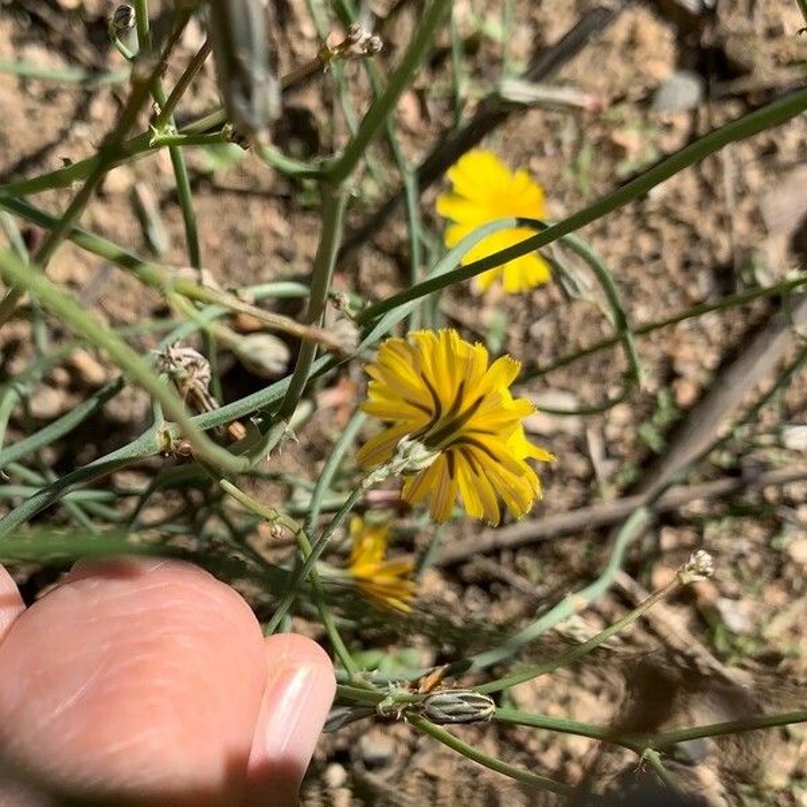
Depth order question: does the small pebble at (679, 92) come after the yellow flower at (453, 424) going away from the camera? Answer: Yes.
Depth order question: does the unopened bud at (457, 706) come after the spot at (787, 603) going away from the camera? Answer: No.
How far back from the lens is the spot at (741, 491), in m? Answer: 0.23 m.
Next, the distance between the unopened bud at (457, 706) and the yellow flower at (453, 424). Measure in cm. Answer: 3 cm or so.
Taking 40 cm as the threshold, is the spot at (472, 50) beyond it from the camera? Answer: No.
